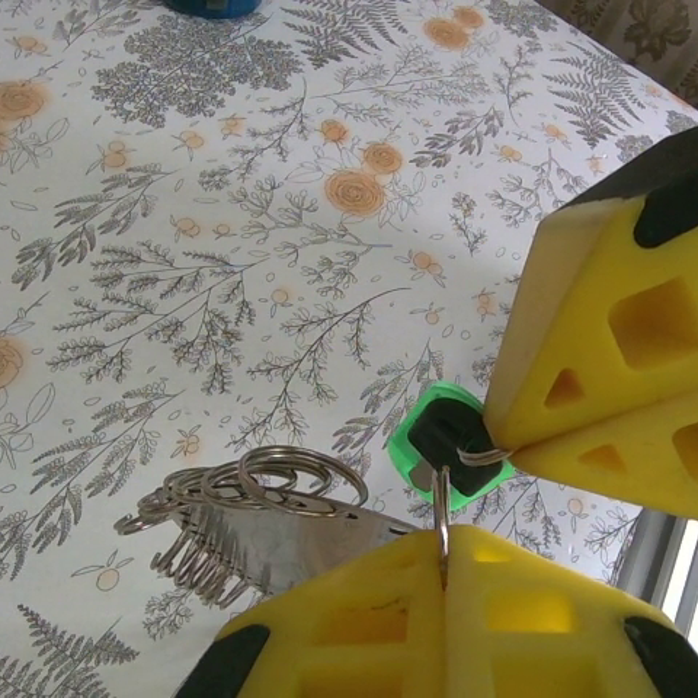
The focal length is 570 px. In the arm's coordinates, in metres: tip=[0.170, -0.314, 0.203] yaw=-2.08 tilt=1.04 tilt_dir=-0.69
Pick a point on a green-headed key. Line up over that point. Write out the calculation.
Green-headed key: at (416, 426)
Where the gripper would land: (318, 645)
Gap right in the picture ~ -0.006 m (measured in the arm's xy plane; from this camera angle, the point appears right of the landing spot)
Gap up in the picture ~ 0.022 m
Picture right, in the arm's axes = (cos(yaw), sin(yaw)) = (cos(-2.08), sin(-2.08)) = (-0.487, -0.873)
Picture up, in the arm's axes = (-sin(yaw), cos(yaw)) = (0.873, -0.487)
Move = gap right * picture right + gap up * picture up = -0.006 * (-0.487, -0.873) + 0.022 * (0.873, -0.487) = (0.022, -0.005) m
Target = tip + move = (0.170, -0.314) + (0.022, -0.005) = (0.192, -0.319) m
Length of the move = sqrt(0.022**2 + (-0.005)**2) = 0.023 m
Lined up before the move (within 0.02 m)? 0.023 >= 0.02, so no
